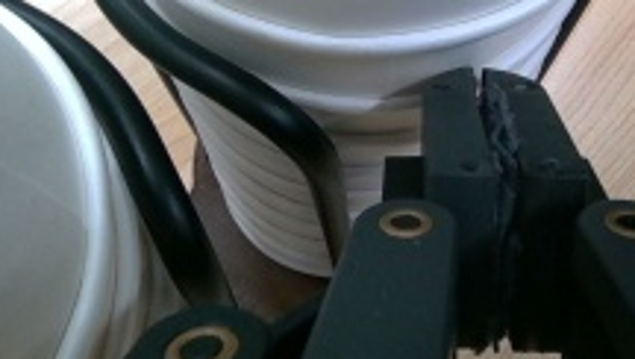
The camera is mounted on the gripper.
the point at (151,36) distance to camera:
0.108 m
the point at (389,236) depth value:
0.072 m
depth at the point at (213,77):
0.108 m
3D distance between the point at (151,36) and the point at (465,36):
0.052 m
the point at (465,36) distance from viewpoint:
0.093 m
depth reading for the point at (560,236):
0.080 m
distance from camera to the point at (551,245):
0.081 m
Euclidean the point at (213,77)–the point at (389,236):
0.049 m
